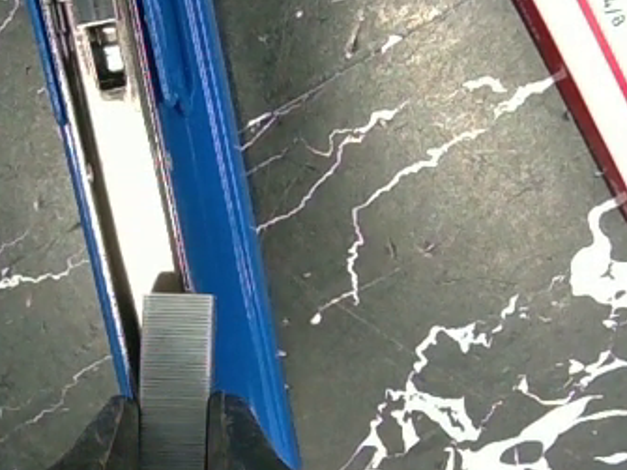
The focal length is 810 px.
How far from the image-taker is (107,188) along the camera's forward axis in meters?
0.141

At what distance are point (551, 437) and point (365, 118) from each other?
8.4 cm

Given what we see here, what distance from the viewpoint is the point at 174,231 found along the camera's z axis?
14.5 centimetres

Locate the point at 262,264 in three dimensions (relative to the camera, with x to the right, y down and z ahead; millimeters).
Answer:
(-11, 7, 175)

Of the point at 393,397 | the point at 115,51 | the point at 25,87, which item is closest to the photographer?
the point at 115,51

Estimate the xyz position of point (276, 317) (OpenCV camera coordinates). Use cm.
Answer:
(-0.9, 1.8, 17.9)

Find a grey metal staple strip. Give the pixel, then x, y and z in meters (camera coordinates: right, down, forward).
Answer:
[176,345], at (-0.024, 0.019, 0.140)

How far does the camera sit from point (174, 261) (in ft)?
0.480

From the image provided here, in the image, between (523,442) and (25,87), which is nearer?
(25,87)

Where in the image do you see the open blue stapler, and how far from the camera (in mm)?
(218,176), 159 mm

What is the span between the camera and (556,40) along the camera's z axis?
152 millimetres

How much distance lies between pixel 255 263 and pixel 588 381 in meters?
0.079

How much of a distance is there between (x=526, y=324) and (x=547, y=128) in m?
0.042

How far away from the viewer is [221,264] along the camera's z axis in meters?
0.164

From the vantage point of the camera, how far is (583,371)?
183 mm

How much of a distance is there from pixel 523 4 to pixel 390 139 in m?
0.034

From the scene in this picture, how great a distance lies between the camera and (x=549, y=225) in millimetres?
174

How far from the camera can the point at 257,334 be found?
171mm

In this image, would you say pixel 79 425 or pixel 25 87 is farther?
pixel 79 425
